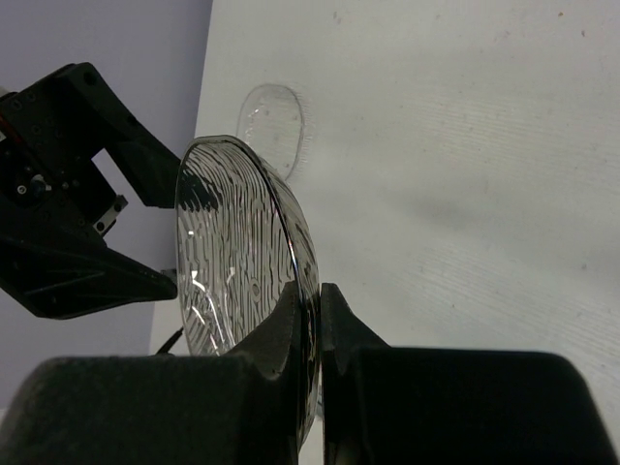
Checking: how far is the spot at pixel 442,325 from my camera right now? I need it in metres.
Depth: 0.385 metres.
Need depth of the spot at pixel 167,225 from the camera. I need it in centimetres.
It's 77.7 centimetres away.
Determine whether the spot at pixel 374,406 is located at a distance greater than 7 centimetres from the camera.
No
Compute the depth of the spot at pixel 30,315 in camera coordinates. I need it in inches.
26.1 inches or so.
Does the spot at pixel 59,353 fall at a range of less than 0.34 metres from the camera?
No
